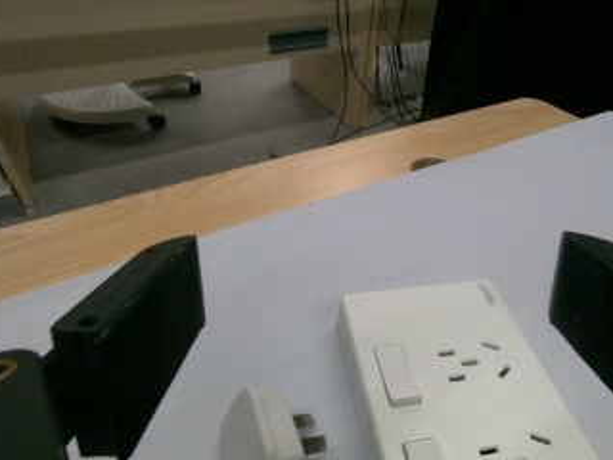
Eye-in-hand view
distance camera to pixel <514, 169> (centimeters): 35.5
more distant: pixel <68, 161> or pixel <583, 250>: pixel <68, 161>
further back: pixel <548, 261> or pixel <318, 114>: pixel <318, 114>
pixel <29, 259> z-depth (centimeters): 29.3
